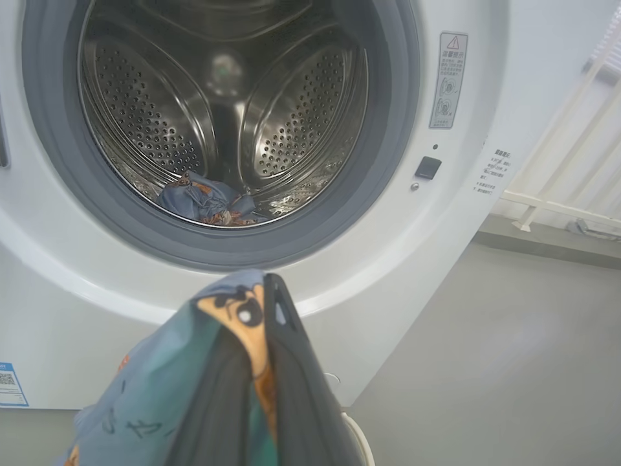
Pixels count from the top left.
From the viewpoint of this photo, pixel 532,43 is 29 centimeters away.
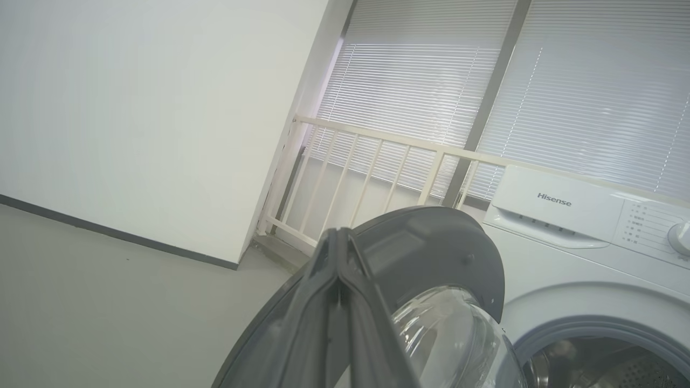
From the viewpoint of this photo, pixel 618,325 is 42 centimeters away.
